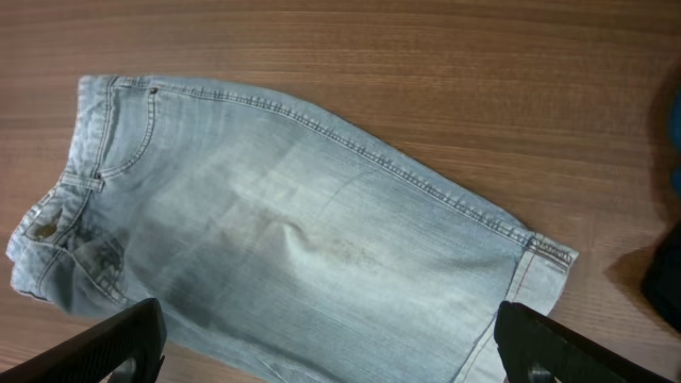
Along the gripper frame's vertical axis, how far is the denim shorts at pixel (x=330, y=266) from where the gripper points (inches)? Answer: down: 5.3
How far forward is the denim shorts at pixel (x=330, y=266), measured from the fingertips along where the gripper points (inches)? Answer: 7.9
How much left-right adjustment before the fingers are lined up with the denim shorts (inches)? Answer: left: 0.3
